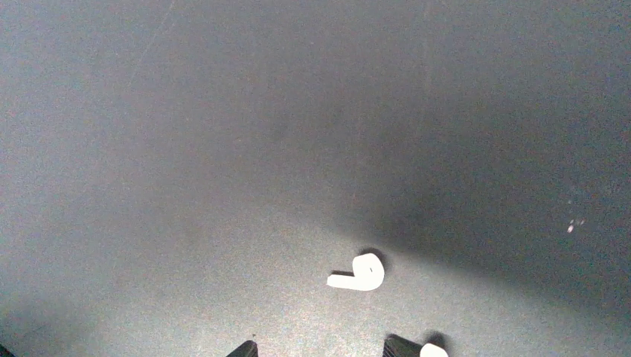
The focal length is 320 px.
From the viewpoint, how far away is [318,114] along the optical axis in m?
0.198

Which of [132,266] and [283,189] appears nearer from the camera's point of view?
[283,189]

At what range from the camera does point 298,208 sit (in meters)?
0.194

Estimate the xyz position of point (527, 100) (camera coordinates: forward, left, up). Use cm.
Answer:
(16.1, -10.9, 4.0)

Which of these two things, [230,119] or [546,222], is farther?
[230,119]

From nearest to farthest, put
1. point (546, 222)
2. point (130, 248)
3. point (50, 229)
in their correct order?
point (546, 222), point (130, 248), point (50, 229)

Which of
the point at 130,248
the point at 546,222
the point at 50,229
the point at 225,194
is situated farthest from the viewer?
the point at 50,229

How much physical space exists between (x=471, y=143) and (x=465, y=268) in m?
0.064

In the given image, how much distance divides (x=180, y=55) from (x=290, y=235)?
160 millimetres

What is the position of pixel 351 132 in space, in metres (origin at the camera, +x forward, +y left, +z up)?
(0.189, -0.023, 0.027)

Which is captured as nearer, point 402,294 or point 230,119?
point 402,294

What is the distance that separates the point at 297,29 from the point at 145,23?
0.137 m

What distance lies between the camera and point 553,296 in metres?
0.147

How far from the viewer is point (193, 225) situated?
21.8 cm

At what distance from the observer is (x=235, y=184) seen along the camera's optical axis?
211mm

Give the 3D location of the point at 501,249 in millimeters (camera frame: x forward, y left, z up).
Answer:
(157, -93, -34)

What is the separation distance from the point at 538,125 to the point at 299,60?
0.455 feet

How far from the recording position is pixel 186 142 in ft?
0.750

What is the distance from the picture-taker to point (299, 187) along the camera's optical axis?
196 mm

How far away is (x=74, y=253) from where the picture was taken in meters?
0.252

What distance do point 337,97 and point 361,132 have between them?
0.027m

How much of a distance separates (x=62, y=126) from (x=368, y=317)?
0.294m

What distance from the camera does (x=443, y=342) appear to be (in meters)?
0.160
